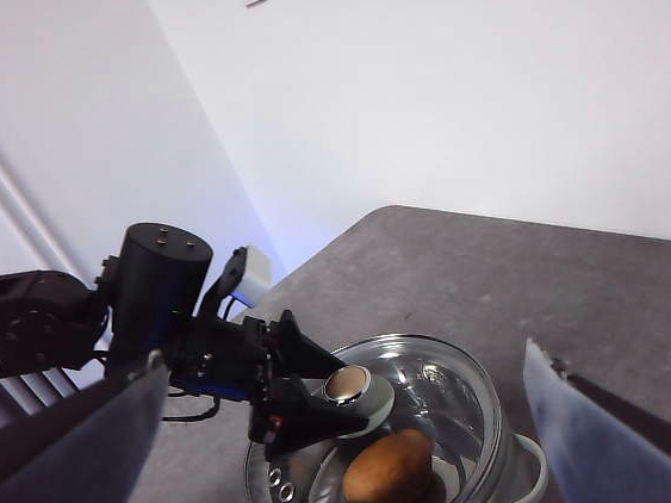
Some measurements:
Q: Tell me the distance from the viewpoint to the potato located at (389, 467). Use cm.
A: 47.9 centimeters
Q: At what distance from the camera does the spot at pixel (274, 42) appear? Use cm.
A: 118.3 centimeters
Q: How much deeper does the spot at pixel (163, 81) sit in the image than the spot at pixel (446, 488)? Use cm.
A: 95.5 centimeters
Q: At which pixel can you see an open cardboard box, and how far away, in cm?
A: I can't answer that: there isn't an open cardboard box in the photo.
